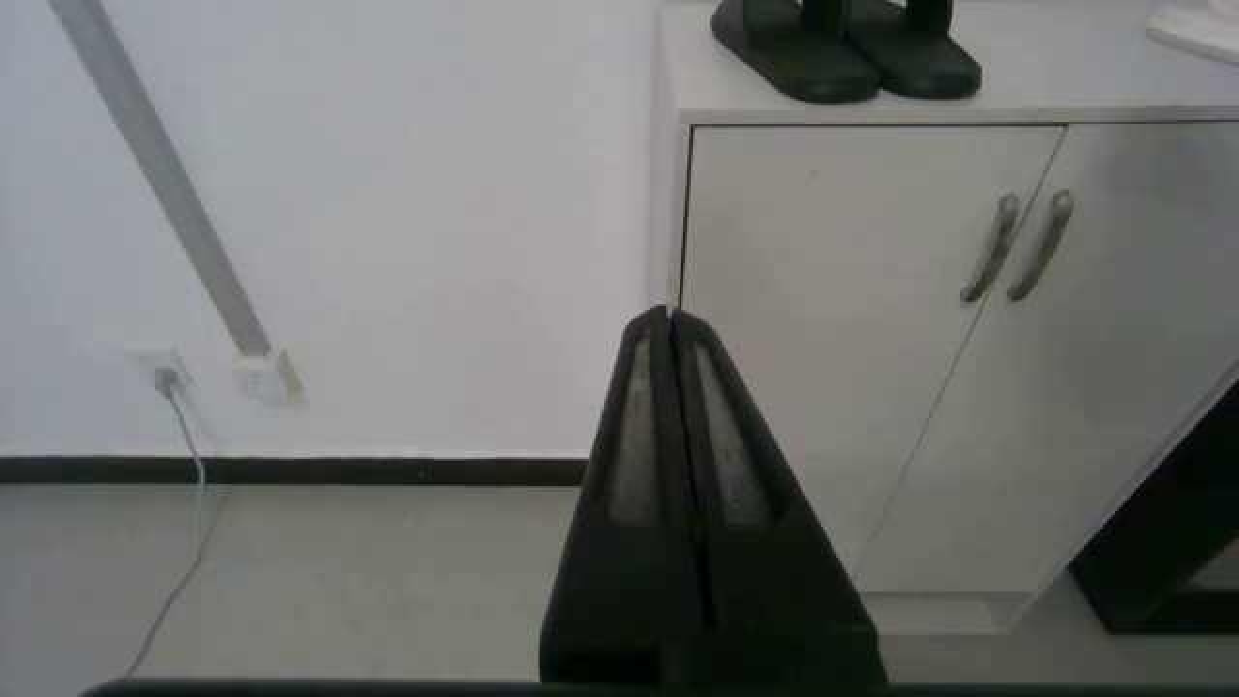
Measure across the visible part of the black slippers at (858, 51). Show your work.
Actual size ≈ 16.8 cm
Edges: (730, 51), (965, 51)
Size in the image = 965 − 730 = 235 px
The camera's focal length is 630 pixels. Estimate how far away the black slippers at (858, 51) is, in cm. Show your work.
Distance = focal length × actual size ÷ size in the image = 630 × 16.8 ÷ 235 = 45.0 cm
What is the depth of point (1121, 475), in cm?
68.0
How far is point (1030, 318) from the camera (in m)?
0.53
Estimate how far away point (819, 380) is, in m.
0.58
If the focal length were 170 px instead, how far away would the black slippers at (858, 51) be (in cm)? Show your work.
Distance = focal length × actual size ÷ size in the image = 170 × 16.8 ÷ 235 = 12.2 cm
